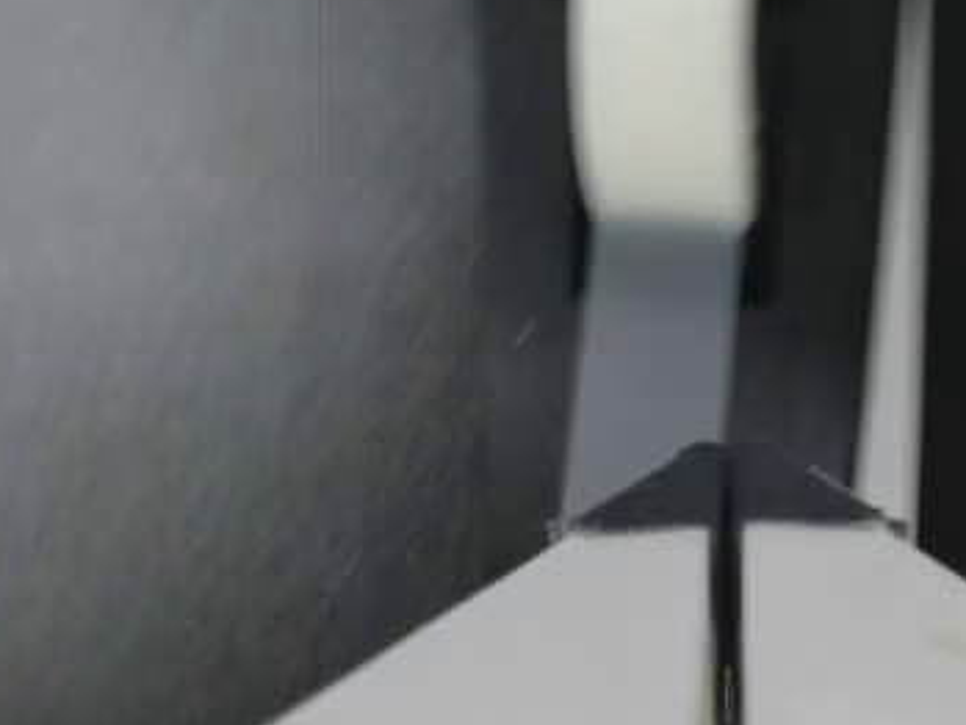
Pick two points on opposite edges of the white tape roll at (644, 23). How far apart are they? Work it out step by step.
Actual span ≈ 2.2 cm
Opposite edges: (570, 21), (752, 26)
Span in the image = sqrt((752 - 570)^2 + (26 - 21)^2) = 182 px
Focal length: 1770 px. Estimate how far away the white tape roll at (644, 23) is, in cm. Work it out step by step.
Depth = focal length * actual span / span in the image = 1770 * 2.2 / 182 = 21.4 cm
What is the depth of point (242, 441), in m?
0.282
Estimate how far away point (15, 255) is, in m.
0.282
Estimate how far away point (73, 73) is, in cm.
27.9
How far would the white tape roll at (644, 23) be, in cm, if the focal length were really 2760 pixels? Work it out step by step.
Depth = focal length * actual span / span in the image = 2760 * 2.2 / 182 = 33.4 cm
